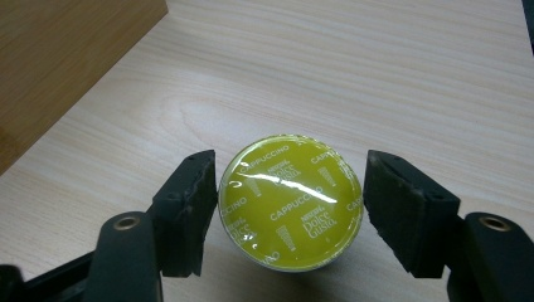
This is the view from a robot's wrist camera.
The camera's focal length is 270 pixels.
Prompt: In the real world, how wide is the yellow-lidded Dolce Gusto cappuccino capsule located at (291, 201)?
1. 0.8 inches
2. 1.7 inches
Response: 2

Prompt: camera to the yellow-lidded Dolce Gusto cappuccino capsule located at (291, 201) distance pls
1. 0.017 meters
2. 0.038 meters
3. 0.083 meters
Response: 3

